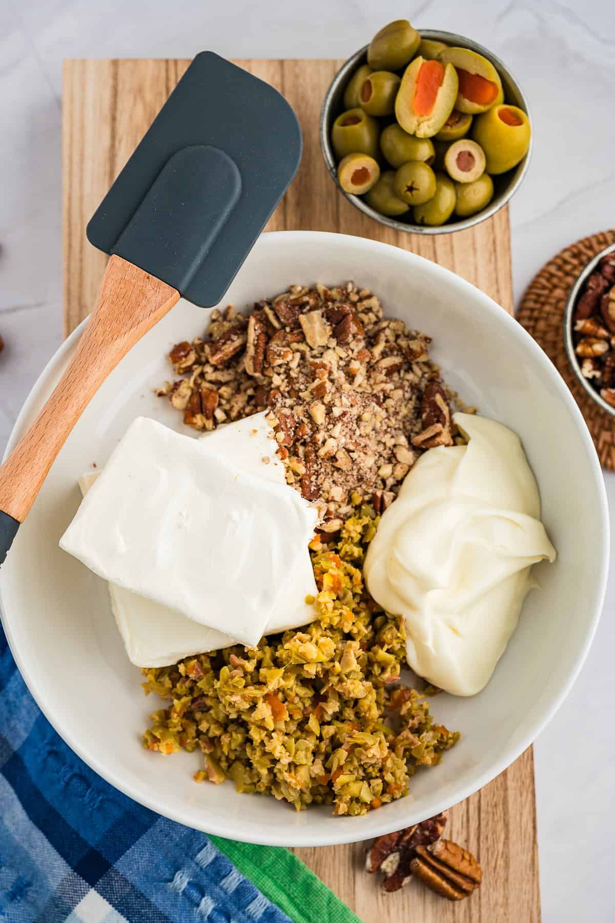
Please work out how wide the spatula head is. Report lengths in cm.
5.8

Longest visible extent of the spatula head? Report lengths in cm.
8.7

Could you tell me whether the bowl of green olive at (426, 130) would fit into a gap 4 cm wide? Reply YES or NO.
NO

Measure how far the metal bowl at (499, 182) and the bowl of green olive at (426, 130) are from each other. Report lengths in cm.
4.7

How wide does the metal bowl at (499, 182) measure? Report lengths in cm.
9.0

